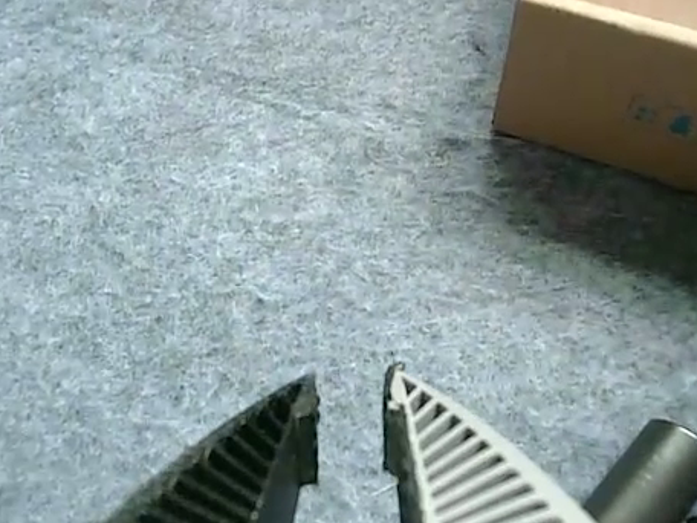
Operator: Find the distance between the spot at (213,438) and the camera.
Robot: 10.9 cm
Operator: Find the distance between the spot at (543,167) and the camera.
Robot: 19.8 cm
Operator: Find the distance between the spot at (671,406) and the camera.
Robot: 16.7 cm
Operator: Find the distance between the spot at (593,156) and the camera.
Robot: 19.3 cm
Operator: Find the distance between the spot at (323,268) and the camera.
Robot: 18.9 cm
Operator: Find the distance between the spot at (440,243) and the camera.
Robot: 19.0 cm
